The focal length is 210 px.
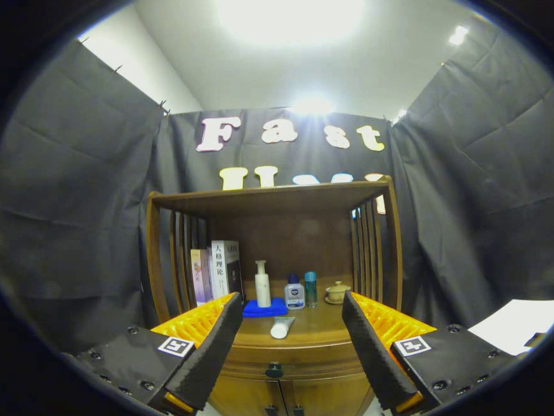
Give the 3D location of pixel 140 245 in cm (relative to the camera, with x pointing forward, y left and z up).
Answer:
(93.9, 74.7, -22.3)

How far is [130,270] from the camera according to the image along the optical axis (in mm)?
810

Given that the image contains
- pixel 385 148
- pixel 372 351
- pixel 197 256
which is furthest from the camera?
pixel 385 148

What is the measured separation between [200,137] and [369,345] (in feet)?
4.964

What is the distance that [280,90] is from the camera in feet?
7.398

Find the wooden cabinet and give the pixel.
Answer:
(285,395)

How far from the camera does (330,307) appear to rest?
0.591 meters

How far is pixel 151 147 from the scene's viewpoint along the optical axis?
1204 millimetres

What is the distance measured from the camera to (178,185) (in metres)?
1.147

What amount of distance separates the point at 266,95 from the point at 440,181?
2332 millimetres

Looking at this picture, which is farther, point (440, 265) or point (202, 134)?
point (202, 134)

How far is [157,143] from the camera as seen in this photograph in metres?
1.165

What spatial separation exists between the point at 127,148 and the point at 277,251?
1138mm

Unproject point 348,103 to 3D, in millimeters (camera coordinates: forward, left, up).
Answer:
(2103, -819, 1459)

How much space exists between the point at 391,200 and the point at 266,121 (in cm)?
124.0

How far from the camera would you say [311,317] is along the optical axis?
0.518 meters

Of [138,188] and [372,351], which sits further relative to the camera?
[138,188]

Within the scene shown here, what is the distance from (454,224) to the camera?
789mm

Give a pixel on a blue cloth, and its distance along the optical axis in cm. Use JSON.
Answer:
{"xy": [273, 310], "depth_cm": 55.3}

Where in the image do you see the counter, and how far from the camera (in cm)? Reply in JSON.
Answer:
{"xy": [323, 331], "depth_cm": 41.3}
